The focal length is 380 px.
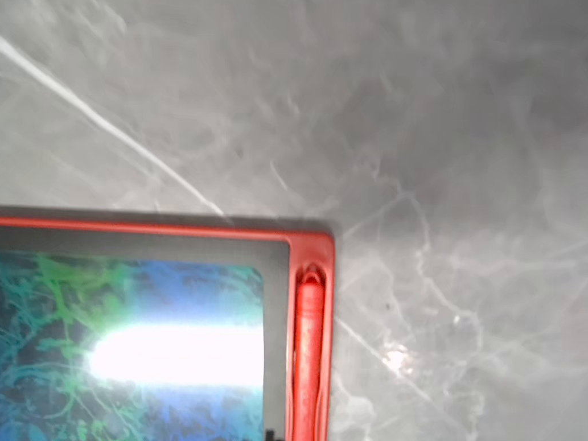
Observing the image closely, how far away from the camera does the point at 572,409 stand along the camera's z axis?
14.9cm

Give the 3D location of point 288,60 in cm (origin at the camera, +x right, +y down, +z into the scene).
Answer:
(-0.3, -4.5, 12.2)

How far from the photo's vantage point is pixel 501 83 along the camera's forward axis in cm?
12.4

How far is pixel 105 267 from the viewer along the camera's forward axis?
0.136 meters

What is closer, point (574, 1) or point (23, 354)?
point (574, 1)

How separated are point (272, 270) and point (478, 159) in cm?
7.2

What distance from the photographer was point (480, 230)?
13.4cm

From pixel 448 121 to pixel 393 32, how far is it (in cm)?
3.0

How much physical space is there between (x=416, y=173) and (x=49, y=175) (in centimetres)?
12.7

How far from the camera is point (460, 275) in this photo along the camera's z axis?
0.138 metres

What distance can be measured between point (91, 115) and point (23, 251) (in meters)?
0.058

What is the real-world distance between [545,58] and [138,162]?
12.6 cm

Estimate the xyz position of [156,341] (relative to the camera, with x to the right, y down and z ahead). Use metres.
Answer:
(-0.055, 0.044, 0.143)

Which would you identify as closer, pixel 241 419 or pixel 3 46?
pixel 3 46

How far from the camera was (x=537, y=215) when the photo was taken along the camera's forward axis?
0.133 m

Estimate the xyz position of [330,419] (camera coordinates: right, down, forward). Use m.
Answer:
(0.014, 0.075, 0.153)

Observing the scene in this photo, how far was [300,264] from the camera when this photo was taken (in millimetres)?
135

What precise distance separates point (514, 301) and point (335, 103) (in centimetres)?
8.6

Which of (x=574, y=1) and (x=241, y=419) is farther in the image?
(x=241, y=419)

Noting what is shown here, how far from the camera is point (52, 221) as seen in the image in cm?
13.2

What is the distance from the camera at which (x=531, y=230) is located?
134 mm
